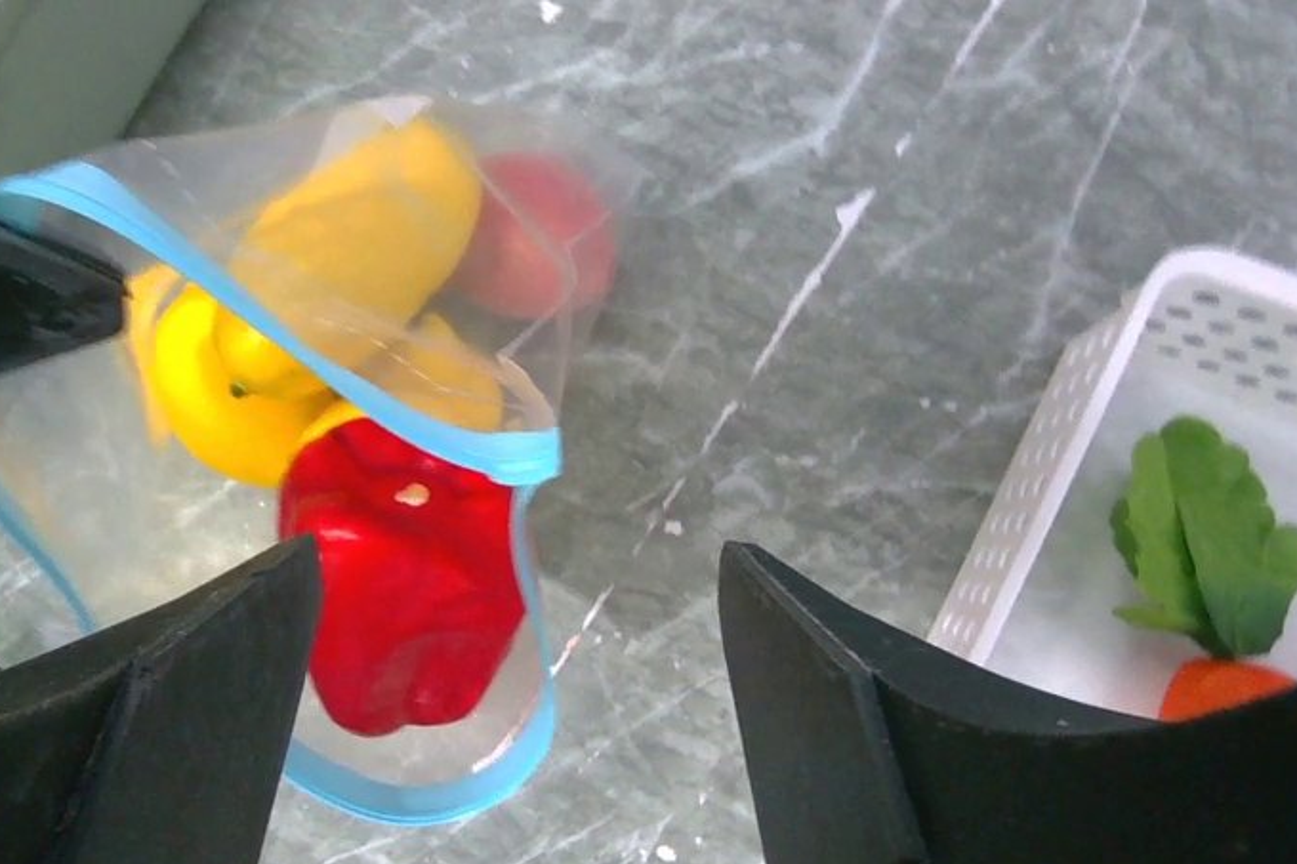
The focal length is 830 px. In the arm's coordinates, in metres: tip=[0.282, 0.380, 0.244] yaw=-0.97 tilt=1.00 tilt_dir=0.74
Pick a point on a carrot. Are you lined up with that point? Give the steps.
Carrot: at (1214, 685)
Spot straight below the gripper: (645, 553)
Gap right in the image ≈ 0.210 m
Gap up in the image ≈ -0.047 m
Image right, in the arm's axes = (cos(yaw), sin(yaw)) = (cos(-0.97), sin(-0.97)) = (0.565, -0.825)
Image up, in the arm's axes = (-sin(yaw), cos(yaw)) = (0.825, 0.565)
Move = gap right × image right + gap up × image up = 0.210 × (0.565, -0.825) + (-0.047) × (0.825, 0.565) = (0.080, -0.200) m
Goal = tip + move = (0.282, 0.380) + (0.080, -0.200) = (0.362, 0.180) m
Distance to move = √(0.080² + (-0.200)²) = 0.215 m
Lined up (within 0.02 m)? 0.215 ≥ 0.02, so no
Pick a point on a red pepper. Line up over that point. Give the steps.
Red pepper: at (405, 515)
Spot straight below the gripper: (645, 553)
Gap right in the image ≈ -0.045 m
Gap up in the image ≈ 0.010 m
Image right, in the arm's axes = (cos(yaw), sin(yaw)) = (cos(-0.97), sin(-0.97)) = (0.565, -0.825)
Image up, in the arm's axes = (-sin(yaw), cos(yaw)) = (0.825, 0.565)
Move = gap right × image right + gap up × image up = -0.045 × (0.565, -0.825) + 0.010 × (0.825, 0.565) = (-0.017, 0.043) m
Goal = tip + move = (0.282, 0.380) + (-0.017, 0.043) = (0.265, 0.423) m
Distance to move = √((-0.017)² + 0.043²) = 0.046 m
Already lined up (within 0.02 m)? 0.046 ≥ 0.02, so no
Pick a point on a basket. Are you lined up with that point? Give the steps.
Basket: at (1219, 348)
Spot straight below the gripper: (645, 553)
Gap right in the image ≈ 0.216 m
Gap up in the image ≈ 0.076 m
Image right, in the arm's axes = (cos(yaw), sin(yaw)) = (cos(-0.97), sin(-0.97)) = (0.565, -0.825)
Image up, in the arm's axes = (-sin(yaw), cos(yaw)) = (0.825, 0.565)
Move = gap right × image right + gap up × image up = 0.216 × (0.565, -0.825) + 0.076 × (0.825, 0.565) = (0.185, -0.135) m
Goal = tip + move = (0.282, 0.380) + (0.185, -0.135) = (0.467, 0.245) m
Distance to move = √(0.185² + (-0.135)²) = 0.229 m
Lined up (within 0.02 m)? 0.229 ≥ 0.02, so no
